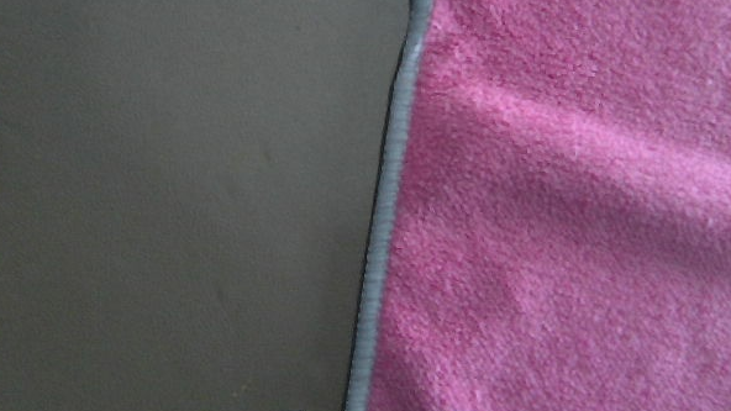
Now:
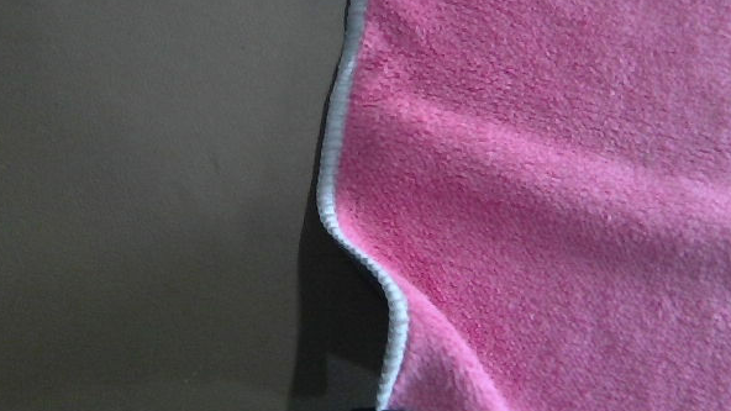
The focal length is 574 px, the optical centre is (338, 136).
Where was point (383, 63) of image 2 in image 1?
[453, 47]
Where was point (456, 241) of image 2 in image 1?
[535, 245]
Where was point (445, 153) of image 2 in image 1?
[525, 146]
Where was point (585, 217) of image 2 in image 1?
[683, 220]
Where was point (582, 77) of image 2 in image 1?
[675, 63]
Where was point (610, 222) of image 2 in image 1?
[711, 226]
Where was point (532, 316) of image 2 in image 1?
[620, 330]
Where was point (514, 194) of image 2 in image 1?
[602, 193]
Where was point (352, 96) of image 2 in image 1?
[419, 84]
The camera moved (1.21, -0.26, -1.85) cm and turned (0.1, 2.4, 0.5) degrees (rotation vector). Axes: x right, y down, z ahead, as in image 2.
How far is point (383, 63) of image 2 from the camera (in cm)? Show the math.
In image 1: (453, 47)
Lens distortion: small
With the camera's turn undone = (453, 47) rotated by (-0.1, -2.4, -0.5) degrees = (427, 48)
Shift in x = 427 − 383 = 44 px
Pixels from centre = 427 − 338 = 89 px
Depth = (focal length × move right − pixels from centre × move ahead) / shift = (574 × 1.21 − 89 × (-1.85)) / 44 = (694.54 − (-164.65)) / 44 = 859.19 / 44 = 19.5 cm
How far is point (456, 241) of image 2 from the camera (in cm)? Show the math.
In image 1: (535, 245)
Lens distortion: small
With the camera's turn undone = (535, 245) rotated by (-0.1, -2.4, -0.5) degrees = (509, 243)
Shift in x = 509 − 456 = 53 px
Pixels from centre = 509 − 338 = 171 px
Depth = (focal length × move right − pixels from centre × move ahead) / shift = (574 × 1.21 − 171 × (-1.85)) / 53 = (694.54 − (-316.35)) / 53 = 1010.89 / 53 = 19.1 cm
